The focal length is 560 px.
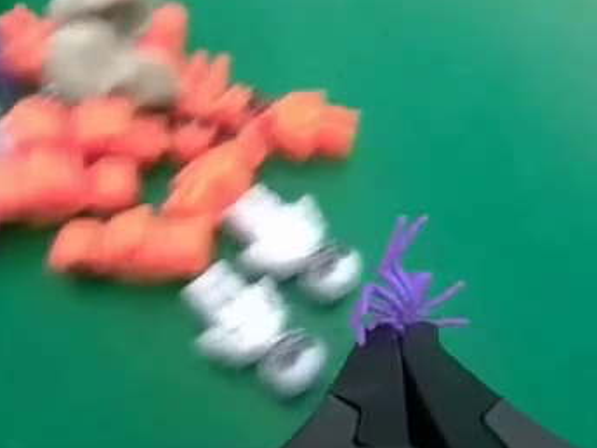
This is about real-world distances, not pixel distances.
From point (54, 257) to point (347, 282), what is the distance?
0.068m

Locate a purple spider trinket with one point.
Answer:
[403, 292]

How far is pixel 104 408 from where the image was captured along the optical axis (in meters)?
0.124

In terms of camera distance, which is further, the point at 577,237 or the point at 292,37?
the point at 292,37

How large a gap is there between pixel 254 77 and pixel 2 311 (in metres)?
0.102

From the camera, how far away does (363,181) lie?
0.553ft

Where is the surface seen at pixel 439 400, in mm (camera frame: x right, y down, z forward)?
(19, 23, 72)

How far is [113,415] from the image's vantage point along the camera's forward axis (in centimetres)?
12.3

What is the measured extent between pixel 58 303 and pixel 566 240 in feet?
0.463

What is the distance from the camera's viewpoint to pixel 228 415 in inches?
4.89

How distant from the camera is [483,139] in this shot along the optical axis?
18.4cm

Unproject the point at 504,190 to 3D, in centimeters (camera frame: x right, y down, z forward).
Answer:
(6.5, -1.1, 17.3)

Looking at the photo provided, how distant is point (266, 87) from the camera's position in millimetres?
185

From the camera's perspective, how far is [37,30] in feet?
0.559

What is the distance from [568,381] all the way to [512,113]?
0.312 feet

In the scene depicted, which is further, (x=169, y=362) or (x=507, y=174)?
(x=507, y=174)

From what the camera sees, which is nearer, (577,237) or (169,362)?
(169,362)

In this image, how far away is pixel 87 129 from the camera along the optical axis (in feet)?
0.463
